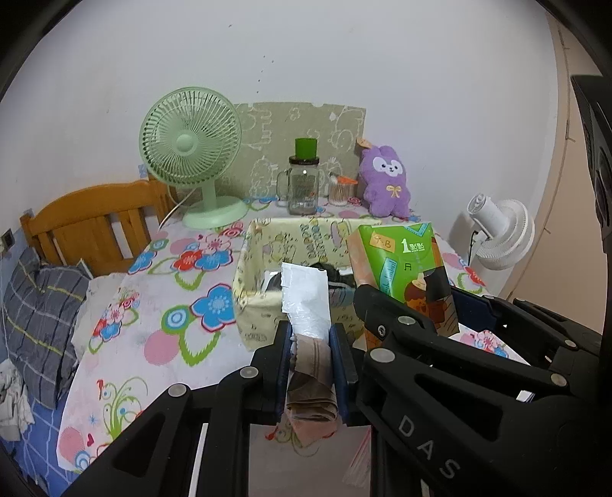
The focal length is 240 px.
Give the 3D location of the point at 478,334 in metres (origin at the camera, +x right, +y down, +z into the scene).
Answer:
(0.257, 0.101, 0.278)

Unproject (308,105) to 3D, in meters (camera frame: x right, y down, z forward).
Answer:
(0.000, -0.432, 0.520)

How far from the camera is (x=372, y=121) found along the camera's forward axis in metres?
0.560

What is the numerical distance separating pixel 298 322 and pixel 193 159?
40.3cm

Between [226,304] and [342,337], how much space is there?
255 millimetres

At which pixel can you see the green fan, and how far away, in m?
(191, 152), 0.359 m

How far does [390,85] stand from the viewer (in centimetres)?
49.3

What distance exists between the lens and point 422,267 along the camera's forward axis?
0.382 feet

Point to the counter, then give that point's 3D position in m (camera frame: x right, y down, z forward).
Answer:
(161, 314), at (-0.215, 0.068, 0.291)

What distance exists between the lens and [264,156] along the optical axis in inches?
23.41

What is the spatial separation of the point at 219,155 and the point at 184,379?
1.258 ft

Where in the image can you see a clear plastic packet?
(306, 302)

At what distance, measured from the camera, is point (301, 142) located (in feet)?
1.546

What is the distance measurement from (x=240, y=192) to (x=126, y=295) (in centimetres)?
44.0

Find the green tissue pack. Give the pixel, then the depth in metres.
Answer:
[398,259], 0.114 metres

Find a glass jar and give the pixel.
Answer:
(304,183)

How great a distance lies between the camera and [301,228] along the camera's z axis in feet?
1.066

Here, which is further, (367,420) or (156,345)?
(156,345)

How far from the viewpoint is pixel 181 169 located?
0.378 m

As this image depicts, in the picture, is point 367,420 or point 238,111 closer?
point 367,420

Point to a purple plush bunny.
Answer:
(386, 179)

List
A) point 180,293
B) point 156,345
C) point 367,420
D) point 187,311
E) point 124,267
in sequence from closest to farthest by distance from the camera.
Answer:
point 367,420, point 156,345, point 187,311, point 180,293, point 124,267

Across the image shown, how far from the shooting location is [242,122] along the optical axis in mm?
525
